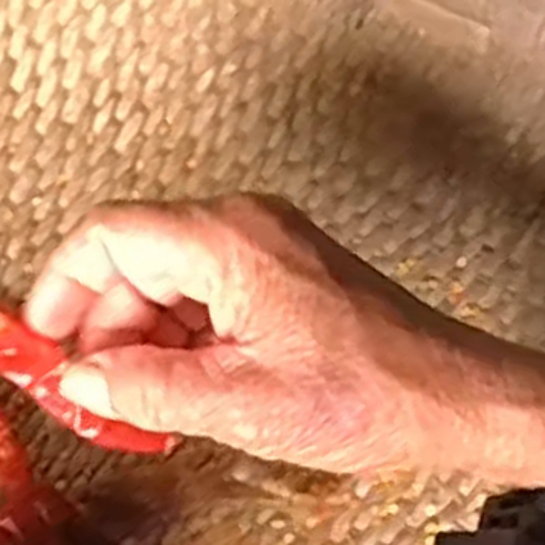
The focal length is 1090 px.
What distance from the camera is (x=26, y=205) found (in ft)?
1.439

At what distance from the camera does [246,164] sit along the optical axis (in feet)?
1.418

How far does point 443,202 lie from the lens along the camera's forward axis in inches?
16.30

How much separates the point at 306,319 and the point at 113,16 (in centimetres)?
21.2

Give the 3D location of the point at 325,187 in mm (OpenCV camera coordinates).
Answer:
(21, -34, 426)

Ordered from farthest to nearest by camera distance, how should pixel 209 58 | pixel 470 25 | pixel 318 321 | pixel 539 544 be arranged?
pixel 209 58
pixel 470 25
pixel 539 544
pixel 318 321

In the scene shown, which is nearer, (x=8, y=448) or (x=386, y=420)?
(x=386, y=420)

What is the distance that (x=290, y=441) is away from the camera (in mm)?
281

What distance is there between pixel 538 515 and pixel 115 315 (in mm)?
133

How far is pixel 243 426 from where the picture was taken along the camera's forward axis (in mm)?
280

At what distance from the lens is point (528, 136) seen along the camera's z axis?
0.403 metres

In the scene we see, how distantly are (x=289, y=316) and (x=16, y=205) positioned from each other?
19.8cm

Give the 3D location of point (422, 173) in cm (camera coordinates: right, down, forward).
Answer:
(5.7, -3.8, 41.7)

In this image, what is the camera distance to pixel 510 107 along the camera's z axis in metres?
0.403

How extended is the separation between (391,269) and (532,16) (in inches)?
4.11

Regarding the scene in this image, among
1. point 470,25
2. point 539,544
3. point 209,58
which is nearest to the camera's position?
point 539,544

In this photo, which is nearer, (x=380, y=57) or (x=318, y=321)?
(x=318, y=321)

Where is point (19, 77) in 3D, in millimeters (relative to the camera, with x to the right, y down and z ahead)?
(-107, -83, 456)

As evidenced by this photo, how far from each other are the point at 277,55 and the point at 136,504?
0.178m

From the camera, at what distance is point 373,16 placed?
40.7cm

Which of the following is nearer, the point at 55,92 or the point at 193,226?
the point at 193,226

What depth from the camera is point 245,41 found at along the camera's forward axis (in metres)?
0.426

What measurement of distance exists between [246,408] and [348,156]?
0.555 ft
